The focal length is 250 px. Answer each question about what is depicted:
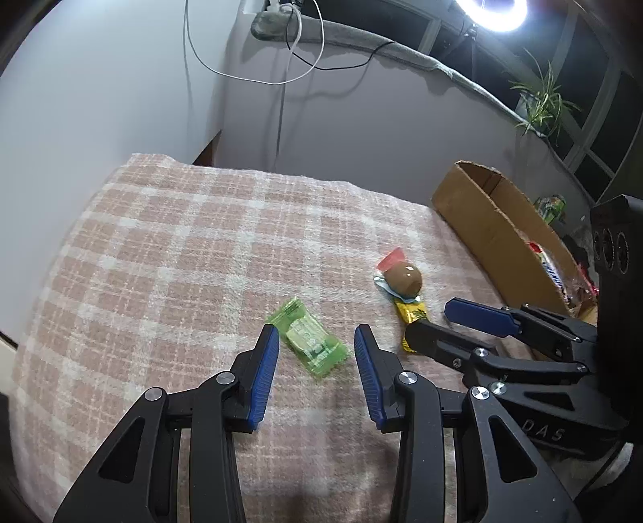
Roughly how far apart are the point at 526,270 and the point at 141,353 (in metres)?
0.298

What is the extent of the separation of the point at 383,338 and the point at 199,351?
10.9 centimetres

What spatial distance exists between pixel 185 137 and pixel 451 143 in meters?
0.641

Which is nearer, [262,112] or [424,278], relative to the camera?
[424,278]

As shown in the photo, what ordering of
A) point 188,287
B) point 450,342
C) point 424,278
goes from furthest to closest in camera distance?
1. point 424,278
2. point 188,287
3. point 450,342

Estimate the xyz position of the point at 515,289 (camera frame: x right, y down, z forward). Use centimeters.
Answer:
(19.4, 2.2, 18.4)

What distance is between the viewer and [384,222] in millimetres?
219

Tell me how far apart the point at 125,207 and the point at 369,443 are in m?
0.237

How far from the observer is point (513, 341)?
17.3 cm

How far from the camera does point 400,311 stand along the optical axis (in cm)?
16.0

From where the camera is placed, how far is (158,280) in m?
0.132

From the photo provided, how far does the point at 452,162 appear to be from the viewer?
590 mm

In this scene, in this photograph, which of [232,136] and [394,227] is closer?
[394,227]

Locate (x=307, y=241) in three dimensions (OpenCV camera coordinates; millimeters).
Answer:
(-7, -19, 179)

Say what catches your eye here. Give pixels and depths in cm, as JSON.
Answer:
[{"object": "green candy", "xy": [308, 337], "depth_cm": 13.6}]

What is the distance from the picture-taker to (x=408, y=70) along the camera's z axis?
407 mm

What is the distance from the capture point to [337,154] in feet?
1.970

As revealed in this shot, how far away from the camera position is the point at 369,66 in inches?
16.14
